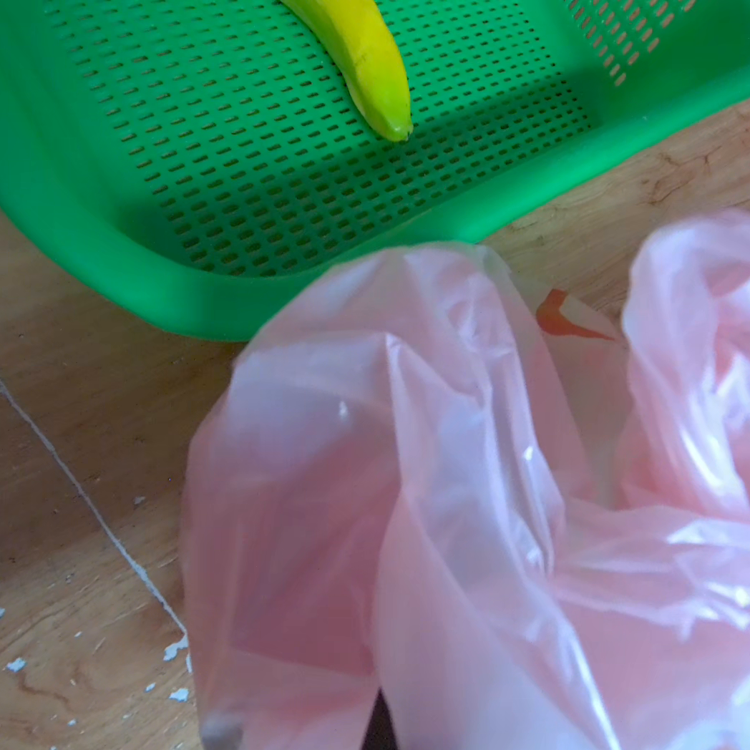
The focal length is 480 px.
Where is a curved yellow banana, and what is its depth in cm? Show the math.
Pixel: (371, 76)
Edge pixels: (341, 71), (391, 36)
Size in the image = √((391 − 341)² + (71 − 36)²) = 61 px
Actual size ≈ 2.9 cm
Depth = focal length × actual size ÷ size in the image = 480 × 2.9 ÷ 61 = 22.8 cm
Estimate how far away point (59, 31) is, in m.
0.217
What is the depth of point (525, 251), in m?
0.285
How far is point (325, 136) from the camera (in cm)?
25.0
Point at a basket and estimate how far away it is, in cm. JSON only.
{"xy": [165, 138], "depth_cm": 22.3}
